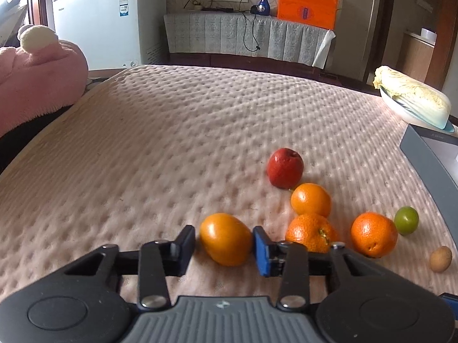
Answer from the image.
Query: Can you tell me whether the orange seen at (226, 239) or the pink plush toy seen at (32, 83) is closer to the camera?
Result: orange
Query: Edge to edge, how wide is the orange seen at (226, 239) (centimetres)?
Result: 3.7
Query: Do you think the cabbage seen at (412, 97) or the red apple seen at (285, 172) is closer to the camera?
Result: red apple
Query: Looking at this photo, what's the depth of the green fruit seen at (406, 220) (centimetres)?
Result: 16.1
